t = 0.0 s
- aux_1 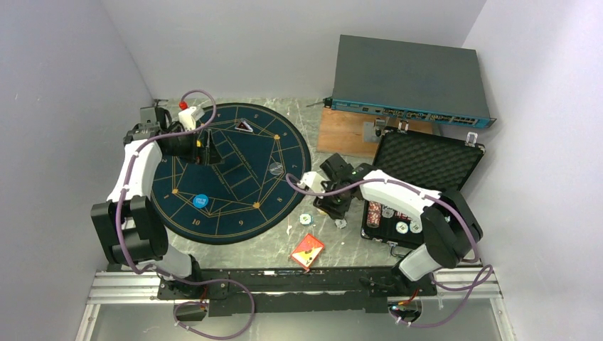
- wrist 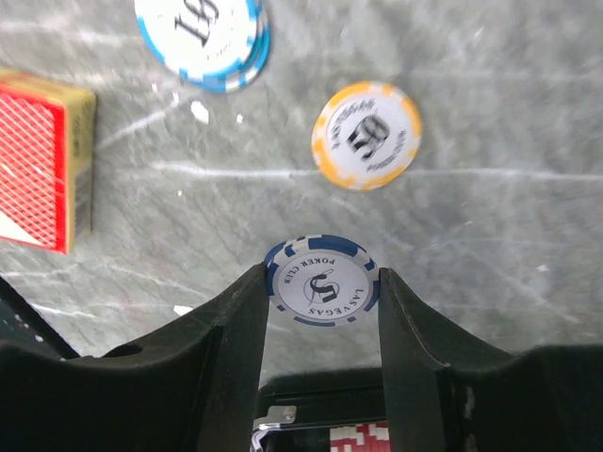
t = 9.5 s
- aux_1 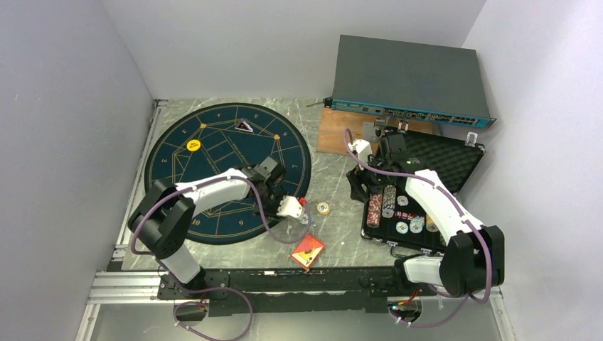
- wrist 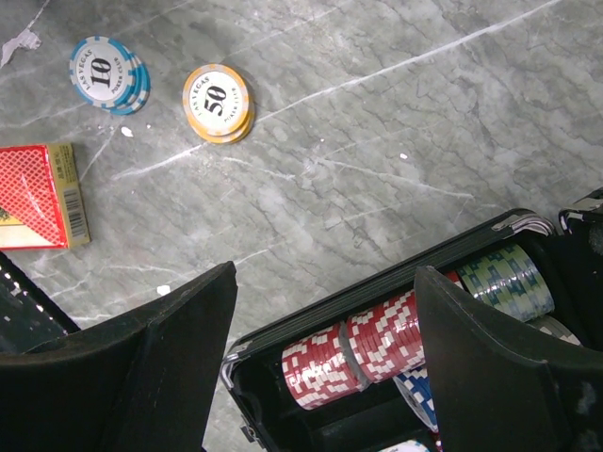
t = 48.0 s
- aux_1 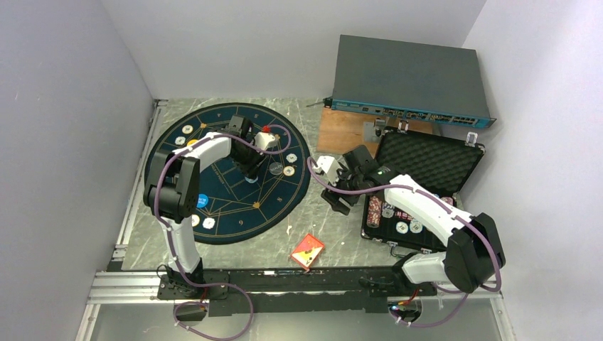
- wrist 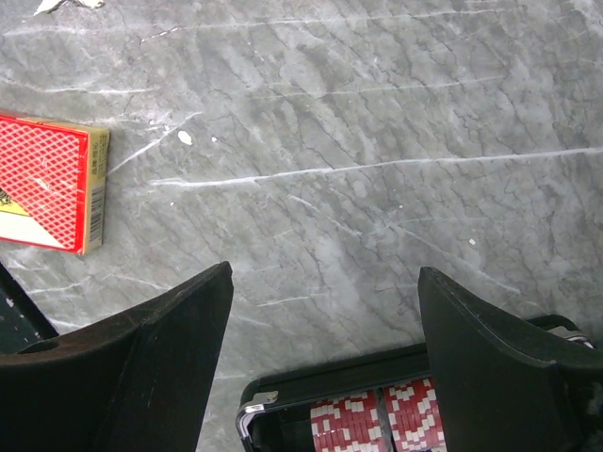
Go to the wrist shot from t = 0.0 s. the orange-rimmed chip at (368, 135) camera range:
154 millimetres
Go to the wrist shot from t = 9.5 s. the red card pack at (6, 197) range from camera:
269 millimetres
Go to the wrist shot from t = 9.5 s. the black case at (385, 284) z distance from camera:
225 millimetres
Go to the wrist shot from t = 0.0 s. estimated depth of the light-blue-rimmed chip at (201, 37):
141 millimetres
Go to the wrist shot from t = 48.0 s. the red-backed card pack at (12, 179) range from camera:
215 millimetres
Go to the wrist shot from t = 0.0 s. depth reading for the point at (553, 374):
32 millimetres
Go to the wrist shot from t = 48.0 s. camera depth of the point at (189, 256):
245 millimetres
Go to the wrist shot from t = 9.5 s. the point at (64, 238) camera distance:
268 millimetres
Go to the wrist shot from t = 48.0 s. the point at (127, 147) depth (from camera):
228 millimetres
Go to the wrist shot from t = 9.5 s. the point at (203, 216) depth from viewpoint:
268 millimetres
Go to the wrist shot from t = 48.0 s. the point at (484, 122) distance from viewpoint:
212 millimetres
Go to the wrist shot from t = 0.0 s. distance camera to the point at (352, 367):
232 millimetres
